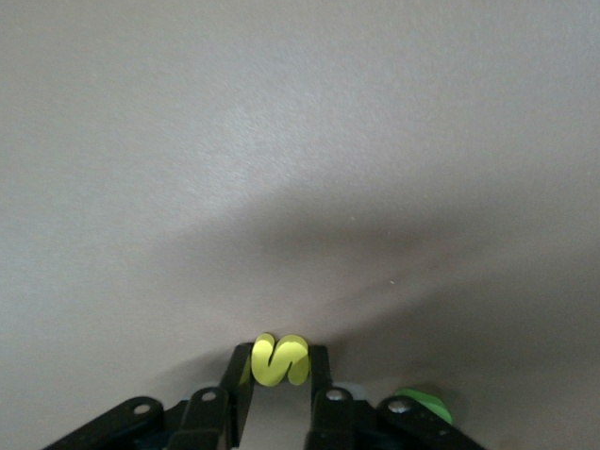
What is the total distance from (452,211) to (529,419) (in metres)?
0.10

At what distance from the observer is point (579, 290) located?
0.14 meters

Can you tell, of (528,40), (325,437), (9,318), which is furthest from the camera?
(9,318)

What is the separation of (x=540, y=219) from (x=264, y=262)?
0.11 metres

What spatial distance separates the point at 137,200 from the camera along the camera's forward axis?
154mm

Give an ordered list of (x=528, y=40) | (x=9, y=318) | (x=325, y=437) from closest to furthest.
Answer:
(x=325, y=437)
(x=528, y=40)
(x=9, y=318)

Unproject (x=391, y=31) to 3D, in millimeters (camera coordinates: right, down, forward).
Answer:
(35, -75, 142)

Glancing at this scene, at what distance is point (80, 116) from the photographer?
15.2 cm

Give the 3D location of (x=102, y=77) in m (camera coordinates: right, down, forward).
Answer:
(-0.081, -0.061, 0.150)

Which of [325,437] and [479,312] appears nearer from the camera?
[325,437]

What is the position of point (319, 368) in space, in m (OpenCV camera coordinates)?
(0.007, 0.055, 0.139)

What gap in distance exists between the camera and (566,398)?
15.0 cm

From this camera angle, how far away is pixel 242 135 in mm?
149

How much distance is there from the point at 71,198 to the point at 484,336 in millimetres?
183

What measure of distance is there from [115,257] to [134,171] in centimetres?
3.8

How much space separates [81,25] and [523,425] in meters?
0.25

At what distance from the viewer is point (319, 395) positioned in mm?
117

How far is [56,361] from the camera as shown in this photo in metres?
0.16

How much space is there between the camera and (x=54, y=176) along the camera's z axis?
0.510ft

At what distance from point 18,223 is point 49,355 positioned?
60 millimetres

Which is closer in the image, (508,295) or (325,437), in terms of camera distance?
(325,437)

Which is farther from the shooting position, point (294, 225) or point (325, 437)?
point (294, 225)

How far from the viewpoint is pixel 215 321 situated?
156mm
